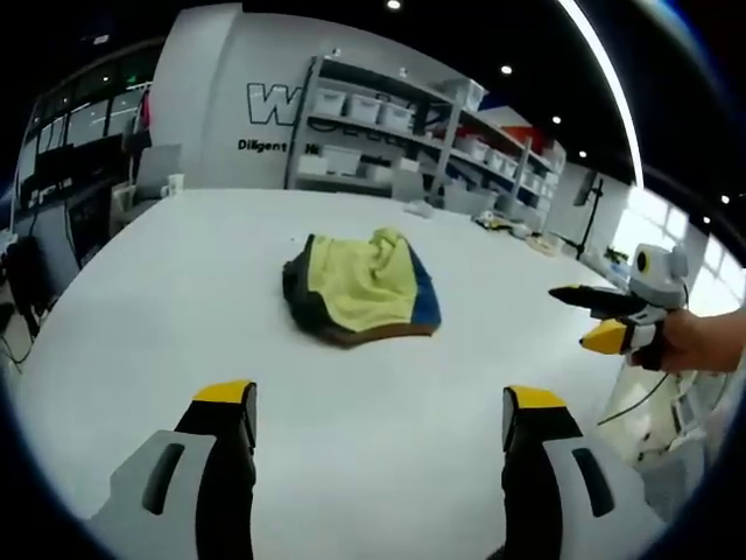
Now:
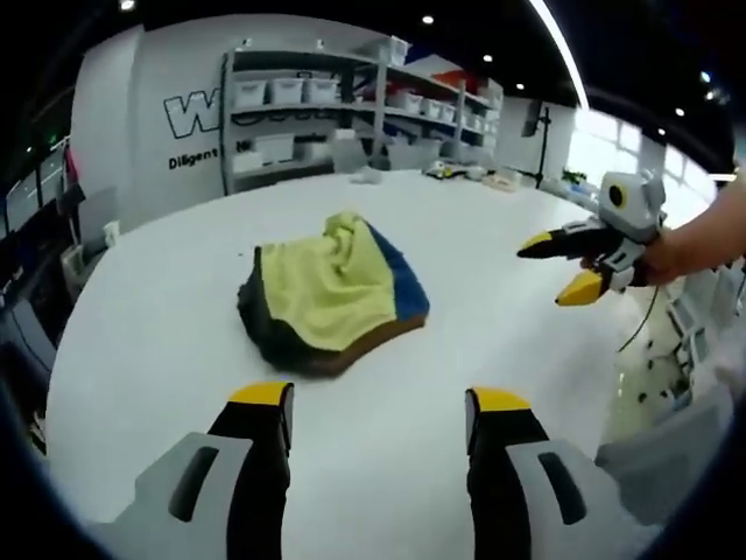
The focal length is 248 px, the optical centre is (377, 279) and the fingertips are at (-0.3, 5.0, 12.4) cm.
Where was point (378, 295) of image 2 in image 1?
[399, 302]
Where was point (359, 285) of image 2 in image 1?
[387, 289]
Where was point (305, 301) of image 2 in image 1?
[339, 287]
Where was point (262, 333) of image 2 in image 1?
[297, 299]
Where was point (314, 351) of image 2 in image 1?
[335, 325]
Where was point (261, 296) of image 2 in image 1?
[304, 272]
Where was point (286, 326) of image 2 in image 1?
[319, 297]
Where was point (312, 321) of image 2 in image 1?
[340, 303]
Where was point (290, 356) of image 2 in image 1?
[314, 322]
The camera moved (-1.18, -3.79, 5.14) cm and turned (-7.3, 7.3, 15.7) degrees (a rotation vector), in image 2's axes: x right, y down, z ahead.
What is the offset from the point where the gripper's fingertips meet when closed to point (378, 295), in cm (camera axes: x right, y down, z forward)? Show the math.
Match in image 1: (399, 302)
Lens distortion: small
With the camera's turn undone = (399, 302) rotated by (7.3, -7.3, -15.7) degrees = (369, 268)
Parallax in y = 268 - 295 = -27 px
Pixels from centre = 268 - 279 = -11 px
Depth = (focal length * move down - pixels from centre * move ahead) / parallax = (248 * (-3.79) - (-11) * 5.14) / (-27) = (-939.92 - (-56.54)) / (-27) = -883.38 / (-27) = 32.7 cm
Right of the camera = (x - centre x) * depth / focal length = (378 - 377) * 32.7 / 248 = 0.1 cm
Down from the camera = (y - centre y) * depth / focal length = (295 - 279) * 32.7 / 248 = 2.1 cm
Offset = (right, down, depth) - fingertips = (0.1, 2.1, 32.7) - (-0.3, 5.0, 12.4) = (0.4, -2.9, 20.3) cm
If I closed now, would that point be between the fingertips? no
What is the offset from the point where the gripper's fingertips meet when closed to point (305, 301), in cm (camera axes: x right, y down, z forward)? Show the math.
Match in image 1: (339, 287)
Lens distortion: small
With the camera's turn undone = (339, 287) rotated by (7.3, -7.3, -15.7) degrees = (305, 270)
Parallax in y = 270 - 301 = -31 px
Pixels from centre = 270 - 279 = -9 px
Depth = (focal length * move down - pixels from centre * move ahead) / parallax = (248 * (-3.79) - (-9) * 5.14) / (-31) = (-939.92 - (-46.26)) / (-31) = -893.66 / (-31) = 28.8 cm
Right of the camera ≈ -8.6 cm
Down from the camera ≈ 2.7 cm
Offset = (right, down, depth) - fingertips = (-8.6, 2.7, 28.8) - (-0.3, 5.0, 12.4) = (-8.3, -2.3, 16.4) cm
If I closed now, would that point be between the fingertips? no
